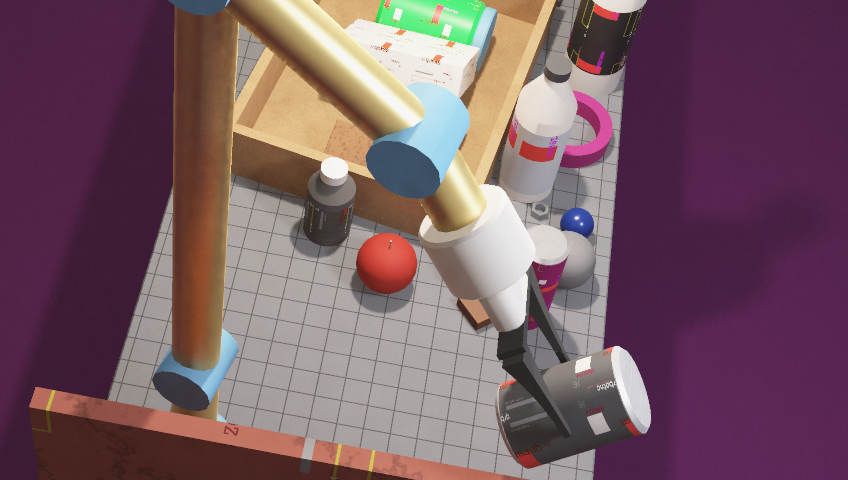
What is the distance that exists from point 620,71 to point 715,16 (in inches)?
51.58

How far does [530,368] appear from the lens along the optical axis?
1.171 metres

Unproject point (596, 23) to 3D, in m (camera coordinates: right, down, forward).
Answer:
(0.208, -0.260, 1.853)

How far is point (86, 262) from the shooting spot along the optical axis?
2.603 meters

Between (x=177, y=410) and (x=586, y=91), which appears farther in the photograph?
(x=586, y=91)

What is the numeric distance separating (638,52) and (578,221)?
1.371 meters

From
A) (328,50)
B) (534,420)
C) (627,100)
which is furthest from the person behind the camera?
(627,100)

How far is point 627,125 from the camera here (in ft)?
9.697

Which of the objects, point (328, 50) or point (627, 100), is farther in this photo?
point (627, 100)

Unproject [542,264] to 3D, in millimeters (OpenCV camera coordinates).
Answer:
(124, 26, 1617)

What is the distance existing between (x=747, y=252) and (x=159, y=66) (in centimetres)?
114.3

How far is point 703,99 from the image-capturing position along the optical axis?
3024 mm

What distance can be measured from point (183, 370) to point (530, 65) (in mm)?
671

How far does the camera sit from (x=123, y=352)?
1636 mm

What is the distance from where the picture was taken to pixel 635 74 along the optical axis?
304.0cm

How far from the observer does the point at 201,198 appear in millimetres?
1201

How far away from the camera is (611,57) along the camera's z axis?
1.892 m

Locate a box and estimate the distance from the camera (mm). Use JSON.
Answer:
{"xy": [418, 55], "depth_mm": 1798}
